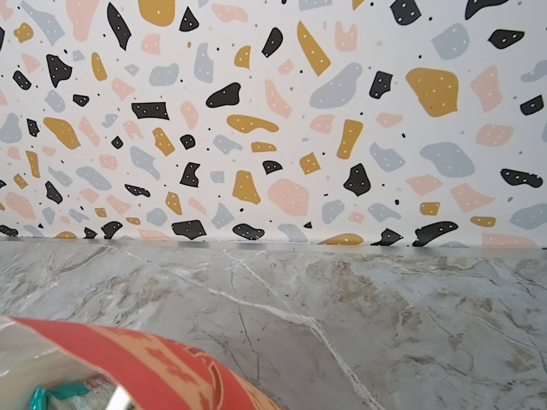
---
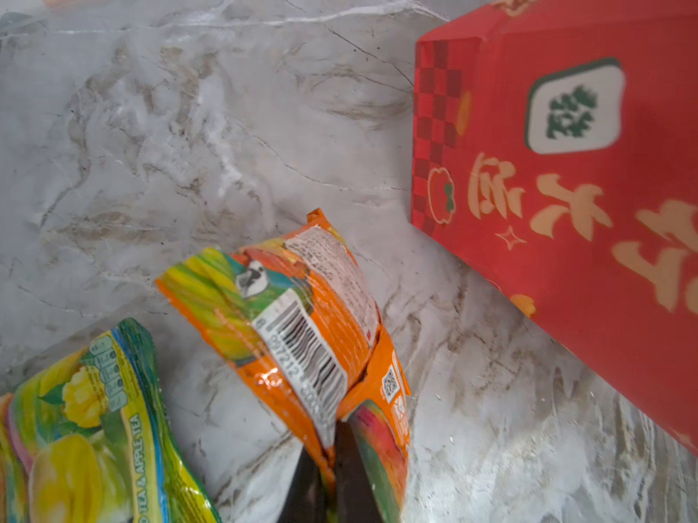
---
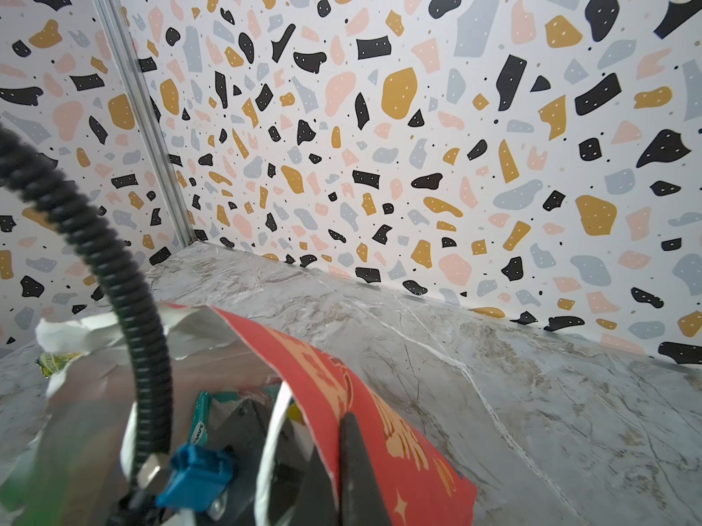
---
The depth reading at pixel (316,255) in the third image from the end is 54.0 cm.
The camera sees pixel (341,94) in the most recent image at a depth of 48.6 cm.
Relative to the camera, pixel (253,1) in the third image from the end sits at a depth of 42.5 cm.
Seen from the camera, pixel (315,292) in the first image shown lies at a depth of 48.8 cm.
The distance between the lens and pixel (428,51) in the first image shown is 43.3 cm.
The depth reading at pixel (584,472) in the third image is 33.1 cm.
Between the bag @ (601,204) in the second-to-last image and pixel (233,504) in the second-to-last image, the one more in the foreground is the bag @ (601,204) in the second-to-last image.
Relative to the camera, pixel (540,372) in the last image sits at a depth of 43.5 cm.
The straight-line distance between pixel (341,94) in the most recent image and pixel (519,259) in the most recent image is 38.8 cm.
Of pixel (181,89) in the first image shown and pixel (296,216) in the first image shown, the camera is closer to pixel (181,89) in the first image shown.
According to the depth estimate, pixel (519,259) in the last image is 49.6 cm from the camera.
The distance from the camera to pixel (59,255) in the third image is 57.2 cm.
